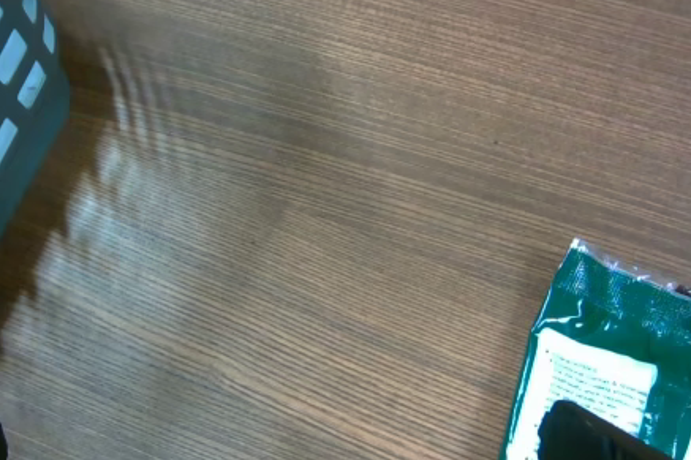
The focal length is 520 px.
Question: How far off is the packet at (639, 353) from whoever took this picture?
Answer: 23.5 cm

Question: Measure the sideways offset of the packet at (639, 353) from the jaws.
Answer: right 16.9 cm

